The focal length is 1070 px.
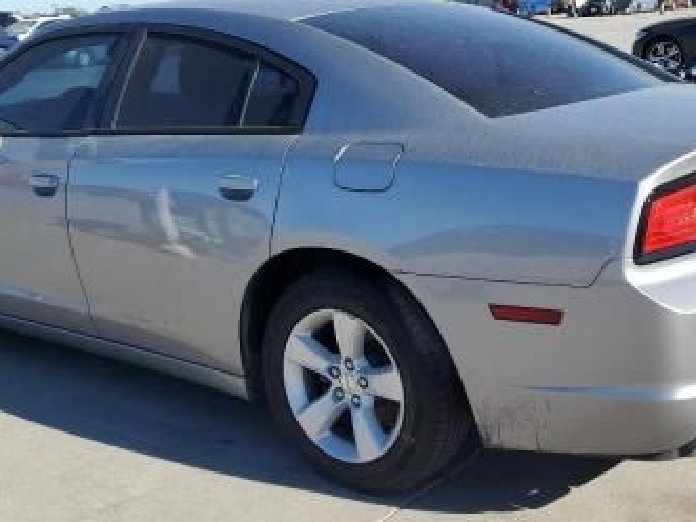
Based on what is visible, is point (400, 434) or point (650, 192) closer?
point (650, 192)

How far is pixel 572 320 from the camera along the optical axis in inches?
108

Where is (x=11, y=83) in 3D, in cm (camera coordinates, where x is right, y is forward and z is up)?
(-140, 442, 74)

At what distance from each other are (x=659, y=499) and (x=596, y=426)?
57 cm

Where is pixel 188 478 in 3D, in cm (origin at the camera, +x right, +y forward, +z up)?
(-53, 350, -71)

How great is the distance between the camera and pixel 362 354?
3199 mm

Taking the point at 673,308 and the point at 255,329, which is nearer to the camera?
the point at 673,308

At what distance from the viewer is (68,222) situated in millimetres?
3912

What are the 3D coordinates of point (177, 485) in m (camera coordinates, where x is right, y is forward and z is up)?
(-0.55, 3.46, -0.73)

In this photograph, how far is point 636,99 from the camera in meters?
3.39

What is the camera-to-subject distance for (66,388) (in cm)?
430

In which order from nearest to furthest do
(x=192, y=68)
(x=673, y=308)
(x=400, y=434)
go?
1. (x=673, y=308)
2. (x=400, y=434)
3. (x=192, y=68)

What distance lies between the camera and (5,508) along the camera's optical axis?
11.0 ft

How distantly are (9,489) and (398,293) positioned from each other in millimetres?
1471

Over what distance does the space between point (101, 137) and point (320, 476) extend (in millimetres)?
1471

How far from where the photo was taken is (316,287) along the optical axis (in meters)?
3.21

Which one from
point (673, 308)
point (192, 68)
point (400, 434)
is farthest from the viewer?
point (192, 68)

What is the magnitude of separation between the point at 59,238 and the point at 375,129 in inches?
56.9

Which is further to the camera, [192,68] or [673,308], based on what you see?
[192,68]

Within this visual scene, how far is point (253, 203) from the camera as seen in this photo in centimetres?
331

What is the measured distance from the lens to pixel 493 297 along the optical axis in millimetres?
2831

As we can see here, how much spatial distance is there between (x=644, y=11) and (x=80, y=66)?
60160 mm

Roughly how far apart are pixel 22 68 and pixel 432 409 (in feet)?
7.91
